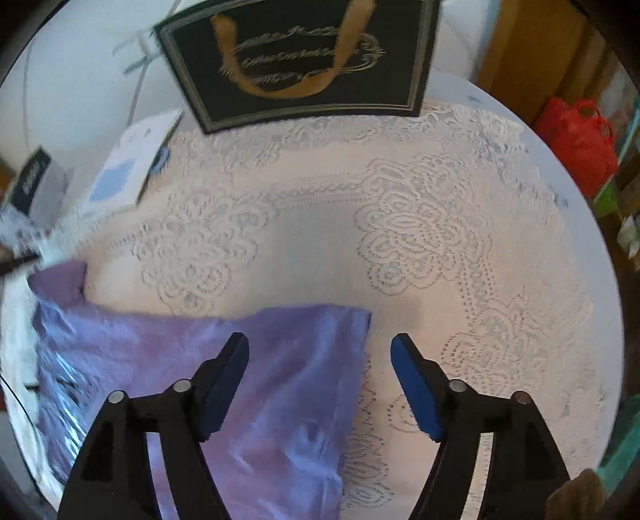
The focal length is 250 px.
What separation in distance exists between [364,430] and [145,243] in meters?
0.279

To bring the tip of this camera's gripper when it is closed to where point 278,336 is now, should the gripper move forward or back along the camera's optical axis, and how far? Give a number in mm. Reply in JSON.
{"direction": "forward", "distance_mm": 52}

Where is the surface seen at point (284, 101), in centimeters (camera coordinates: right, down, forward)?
(-3.7, -19.2, 23.5)

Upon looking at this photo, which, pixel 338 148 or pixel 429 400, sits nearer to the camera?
pixel 429 400

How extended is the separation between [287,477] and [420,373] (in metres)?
0.147

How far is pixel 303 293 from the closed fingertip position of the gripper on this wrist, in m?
0.068

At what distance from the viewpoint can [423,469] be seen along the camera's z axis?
0.138 meters

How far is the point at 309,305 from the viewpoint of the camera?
189 millimetres

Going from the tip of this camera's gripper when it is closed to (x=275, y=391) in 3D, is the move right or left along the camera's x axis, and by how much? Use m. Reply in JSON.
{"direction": "left", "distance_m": 0.032}

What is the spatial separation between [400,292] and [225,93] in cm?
27.6

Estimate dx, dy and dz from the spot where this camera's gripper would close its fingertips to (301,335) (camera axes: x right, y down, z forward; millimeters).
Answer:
(-13, 12, 50)

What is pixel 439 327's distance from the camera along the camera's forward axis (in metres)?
0.176

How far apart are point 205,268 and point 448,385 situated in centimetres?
20.6

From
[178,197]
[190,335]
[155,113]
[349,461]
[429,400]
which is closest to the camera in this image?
[429,400]

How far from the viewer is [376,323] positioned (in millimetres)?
182

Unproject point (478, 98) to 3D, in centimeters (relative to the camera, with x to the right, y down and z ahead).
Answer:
(27.2, -28.7, 27.4)

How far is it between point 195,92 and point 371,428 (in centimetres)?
37.3

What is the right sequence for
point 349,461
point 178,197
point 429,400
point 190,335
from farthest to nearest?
point 178,197 → point 190,335 → point 349,461 → point 429,400

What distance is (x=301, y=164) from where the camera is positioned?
0.780 feet

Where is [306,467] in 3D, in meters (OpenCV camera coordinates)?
(-0.008, 0.147, 0.141)

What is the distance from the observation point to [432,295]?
0.185 metres

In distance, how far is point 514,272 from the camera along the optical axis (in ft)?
0.599

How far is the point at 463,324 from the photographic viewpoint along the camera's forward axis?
0.174 metres

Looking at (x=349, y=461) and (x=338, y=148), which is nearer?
(x=349, y=461)

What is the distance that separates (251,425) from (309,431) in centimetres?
4.4

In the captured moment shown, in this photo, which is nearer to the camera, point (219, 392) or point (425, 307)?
point (219, 392)

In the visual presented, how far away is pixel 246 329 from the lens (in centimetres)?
18.6
